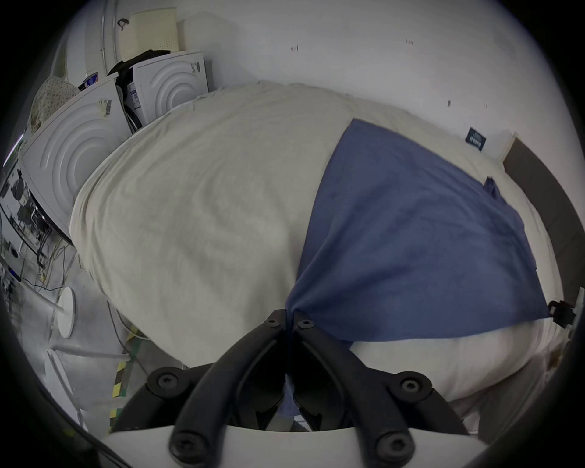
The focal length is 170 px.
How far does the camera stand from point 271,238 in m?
0.196

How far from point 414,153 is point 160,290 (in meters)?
0.529

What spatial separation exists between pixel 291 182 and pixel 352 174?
0.322ft

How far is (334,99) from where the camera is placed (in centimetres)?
53.7

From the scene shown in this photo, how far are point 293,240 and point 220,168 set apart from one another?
0.182 m

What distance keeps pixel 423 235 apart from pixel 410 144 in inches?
11.08

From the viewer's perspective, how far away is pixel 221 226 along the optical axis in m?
0.203

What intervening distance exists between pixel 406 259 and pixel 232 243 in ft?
0.691

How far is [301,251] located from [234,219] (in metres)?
0.093

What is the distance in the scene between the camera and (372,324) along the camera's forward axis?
0.483ft

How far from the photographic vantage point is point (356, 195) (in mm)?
229

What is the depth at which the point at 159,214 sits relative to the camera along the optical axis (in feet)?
0.696

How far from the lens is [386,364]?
0.432ft

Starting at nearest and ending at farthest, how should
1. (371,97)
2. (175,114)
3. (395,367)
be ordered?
(395,367) → (175,114) → (371,97)

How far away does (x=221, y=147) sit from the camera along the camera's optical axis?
29.7 centimetres

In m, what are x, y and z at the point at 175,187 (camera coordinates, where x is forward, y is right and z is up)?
(0.240, -0.196, 0.080)

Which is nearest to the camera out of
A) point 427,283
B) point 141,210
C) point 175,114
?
point 427,283

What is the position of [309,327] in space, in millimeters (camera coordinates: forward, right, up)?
(81, 9, -47)

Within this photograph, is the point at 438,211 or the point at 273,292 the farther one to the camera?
the point at 438,211

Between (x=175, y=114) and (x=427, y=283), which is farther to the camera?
(x=175, y=114)

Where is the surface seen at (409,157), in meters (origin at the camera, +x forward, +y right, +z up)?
(0.294, 0.252, 0.166)

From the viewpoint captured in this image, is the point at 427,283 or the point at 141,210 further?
the point at 141,210

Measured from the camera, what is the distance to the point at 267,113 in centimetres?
39.6
